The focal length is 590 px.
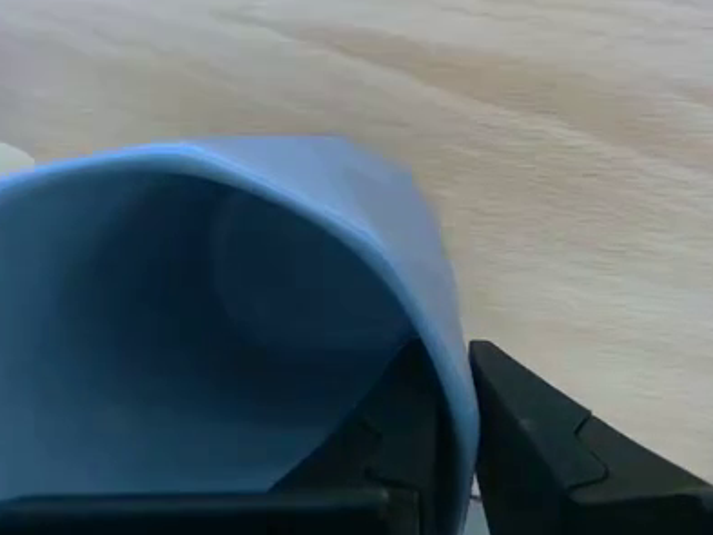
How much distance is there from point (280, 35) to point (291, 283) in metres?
0.07

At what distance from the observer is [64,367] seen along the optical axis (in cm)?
11.8

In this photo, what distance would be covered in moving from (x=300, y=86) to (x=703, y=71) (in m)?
0.11

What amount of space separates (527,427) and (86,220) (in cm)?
8.5

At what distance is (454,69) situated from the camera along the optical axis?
0.16 meters

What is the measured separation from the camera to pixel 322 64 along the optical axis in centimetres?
16.5

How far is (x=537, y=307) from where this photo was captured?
7.01 inches

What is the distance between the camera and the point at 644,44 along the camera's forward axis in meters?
0.15

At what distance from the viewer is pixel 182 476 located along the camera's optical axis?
12.6cm

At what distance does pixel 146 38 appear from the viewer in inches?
6.82

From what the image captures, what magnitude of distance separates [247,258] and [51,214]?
0.231 feet

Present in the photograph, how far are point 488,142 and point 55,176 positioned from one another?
11.1 centimetres

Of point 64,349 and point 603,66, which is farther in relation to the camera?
point 603,66

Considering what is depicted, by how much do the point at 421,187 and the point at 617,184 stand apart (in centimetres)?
5.5

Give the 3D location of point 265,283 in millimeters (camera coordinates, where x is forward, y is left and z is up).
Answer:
(172, 25, -5)

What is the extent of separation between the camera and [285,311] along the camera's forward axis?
17.4 cm

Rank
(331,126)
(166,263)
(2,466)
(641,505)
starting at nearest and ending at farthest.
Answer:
(641,505) < (2,466) < (166,263) < (331,126)

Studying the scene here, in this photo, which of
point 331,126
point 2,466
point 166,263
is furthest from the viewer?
point 331,126

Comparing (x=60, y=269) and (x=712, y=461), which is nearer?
(x=60, y=269)

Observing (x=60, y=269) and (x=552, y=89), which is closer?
(x=60, y=269)

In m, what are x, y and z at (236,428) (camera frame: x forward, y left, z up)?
(0.144, 0.028, -0.038)

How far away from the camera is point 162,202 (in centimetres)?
13.2

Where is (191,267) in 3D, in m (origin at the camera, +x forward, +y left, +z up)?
(0.157, 0.042, 0.000)
